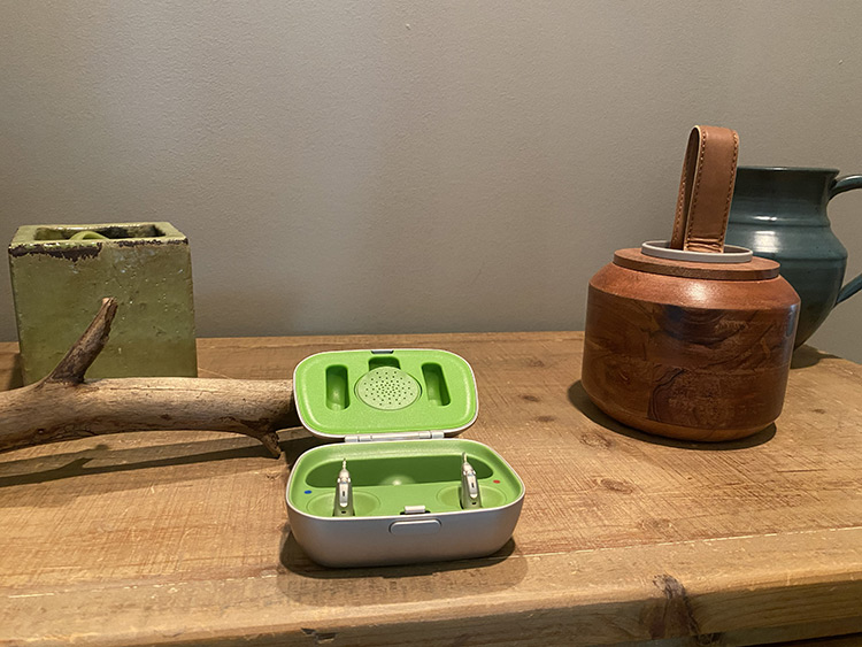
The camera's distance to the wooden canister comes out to 17.0 in.
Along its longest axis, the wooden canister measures 5.9 in.
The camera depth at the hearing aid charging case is 15.7 in.
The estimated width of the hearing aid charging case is 3.8 in.
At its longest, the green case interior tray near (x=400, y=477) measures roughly 3.8 in.
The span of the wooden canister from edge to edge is 3.9 in.
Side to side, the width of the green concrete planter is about 3.7 in.
